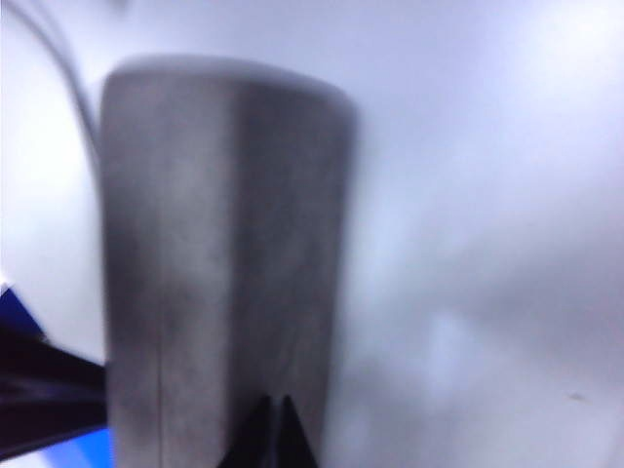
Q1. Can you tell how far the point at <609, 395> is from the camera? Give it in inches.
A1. 4.2 in from the camera.

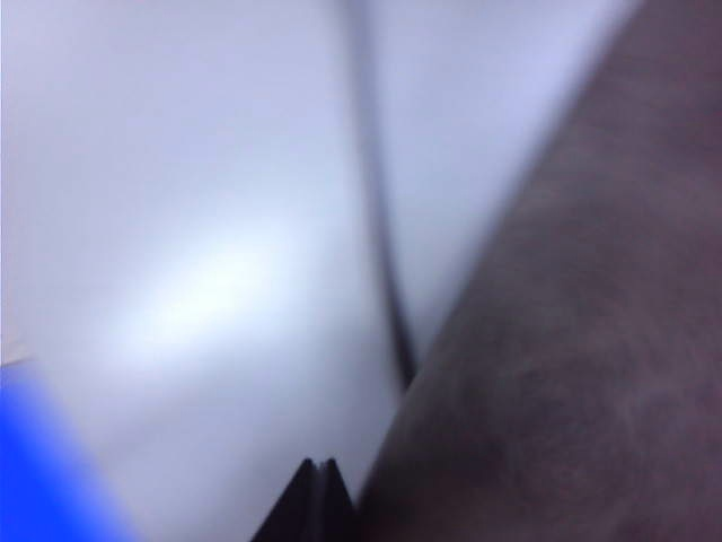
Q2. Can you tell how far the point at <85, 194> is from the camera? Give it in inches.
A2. 5.4 in from the camera.

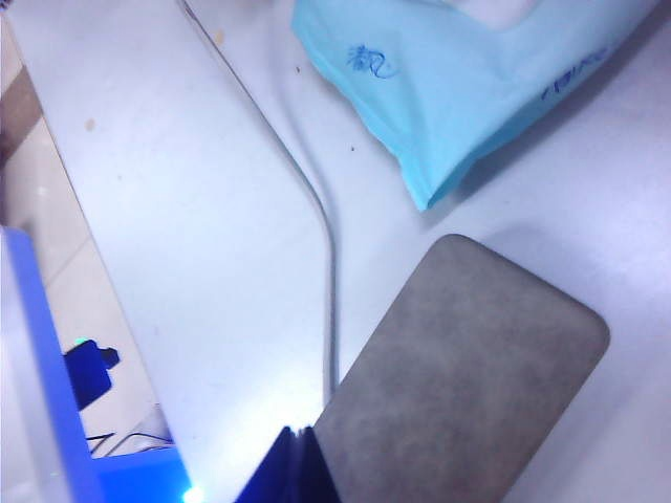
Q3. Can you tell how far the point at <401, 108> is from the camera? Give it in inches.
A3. 7.2 in from the camera.

